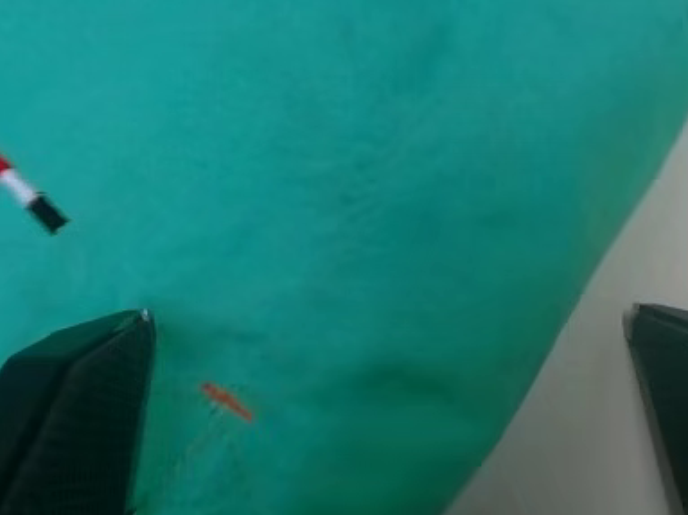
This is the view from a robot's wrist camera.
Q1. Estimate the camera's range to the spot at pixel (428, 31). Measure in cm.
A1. 10.5 centimeters

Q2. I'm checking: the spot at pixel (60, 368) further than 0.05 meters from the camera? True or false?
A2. True

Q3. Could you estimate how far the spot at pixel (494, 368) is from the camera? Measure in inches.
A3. 3.8 inches

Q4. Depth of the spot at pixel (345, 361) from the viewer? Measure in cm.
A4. 9.4 centimeters

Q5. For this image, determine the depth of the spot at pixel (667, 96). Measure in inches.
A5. 4.1 inches

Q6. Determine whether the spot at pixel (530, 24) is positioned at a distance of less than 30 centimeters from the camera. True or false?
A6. True

